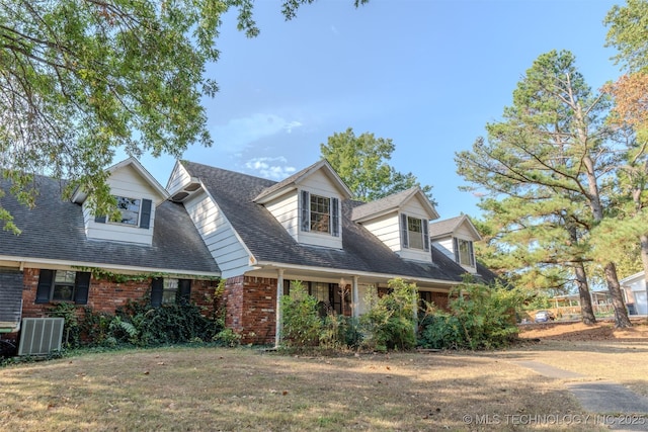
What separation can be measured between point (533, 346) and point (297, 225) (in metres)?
9.12

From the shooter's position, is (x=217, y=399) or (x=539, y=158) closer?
(x=217, y=399)

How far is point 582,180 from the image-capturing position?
71.1 ft

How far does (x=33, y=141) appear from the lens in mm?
7281

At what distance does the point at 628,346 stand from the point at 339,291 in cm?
1007

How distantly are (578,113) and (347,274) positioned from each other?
15.6 meters

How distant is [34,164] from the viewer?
746cm

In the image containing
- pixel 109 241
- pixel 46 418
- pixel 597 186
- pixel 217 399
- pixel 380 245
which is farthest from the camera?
pixel 597 186

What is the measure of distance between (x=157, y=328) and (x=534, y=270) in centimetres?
1704

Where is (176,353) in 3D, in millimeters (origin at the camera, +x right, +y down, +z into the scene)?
(-3310, 3094, 9047)

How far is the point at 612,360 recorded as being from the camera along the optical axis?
979cm

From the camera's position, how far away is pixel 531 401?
5.48 m

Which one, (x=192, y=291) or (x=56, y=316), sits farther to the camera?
(x=192, y=291)

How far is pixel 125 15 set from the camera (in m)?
5.91

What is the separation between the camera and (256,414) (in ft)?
14.7

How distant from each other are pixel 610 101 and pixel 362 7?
65.7ft

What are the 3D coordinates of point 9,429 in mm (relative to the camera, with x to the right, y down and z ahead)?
(-3032, 2060, 3883)

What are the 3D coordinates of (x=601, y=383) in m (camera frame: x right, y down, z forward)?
(4.61, 2.79, 6.68)

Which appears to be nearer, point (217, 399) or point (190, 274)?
point (217, 399)

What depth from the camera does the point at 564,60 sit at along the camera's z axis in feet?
71.1

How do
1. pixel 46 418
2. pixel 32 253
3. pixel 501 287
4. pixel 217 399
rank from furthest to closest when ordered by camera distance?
pixel 501 287 → pixel 32 253 → pixel 217 399 → pixel 46 418

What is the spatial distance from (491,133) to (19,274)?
1786 centimetres

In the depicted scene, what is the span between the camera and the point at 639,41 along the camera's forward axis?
14414 millimetres
